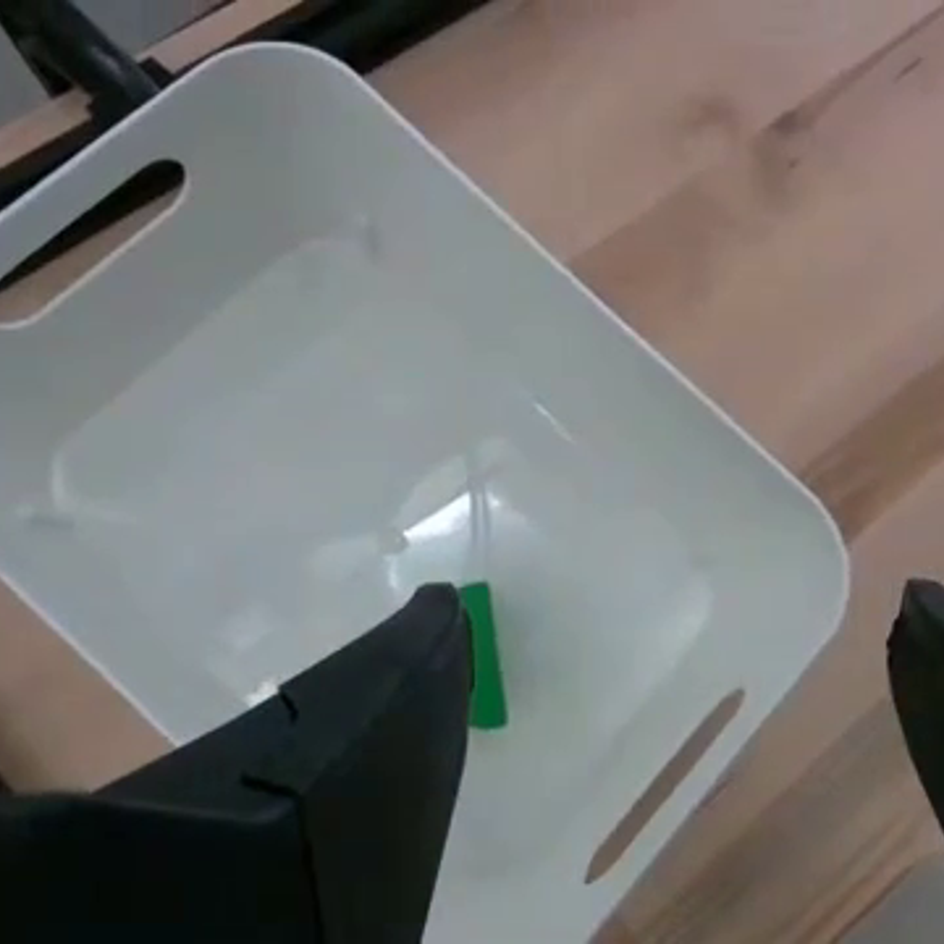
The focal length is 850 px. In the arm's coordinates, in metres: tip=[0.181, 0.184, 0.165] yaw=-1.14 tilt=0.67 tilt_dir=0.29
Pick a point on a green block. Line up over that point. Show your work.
Green block: at (491, 711)
Going straight down, the gripper lands at: (579, 701)
Offset right in the picture ≈ -0.026 m
Offset up in the picture ≈ -0.004 m
Picture right, in the arm's axes = (cos(yaw), sin(yaw)) = (cos(-1.14), sin(-1.14)) = (0.418, -0.909)
Picture up, in the arm's axes = (-sin(yaw), cos(yaw)) = (0.909, 0.418)
Move = offset right * picture right + offset up * picture up = -0.026 * (0.418, -0.909) + (-0.004) * (0.909, 0.418) = (-0.015, 0.022) m
New position = tip + move = (0.181, 0.184) + (-0.015, 0.022) = (0.166, 0.206) m
Distance to move = sqrt((-0.015)^2 + 0.022^2) = 0.027 m
Lined up before the move (within 0.02 m)? 0.027 >= 0.02, so no
